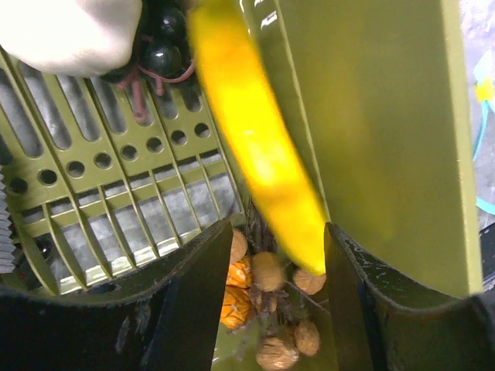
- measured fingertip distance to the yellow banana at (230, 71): 0.09 metres
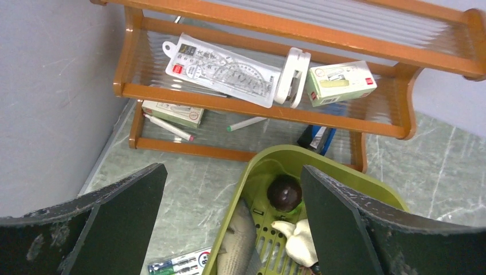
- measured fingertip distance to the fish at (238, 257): 0.32 metres
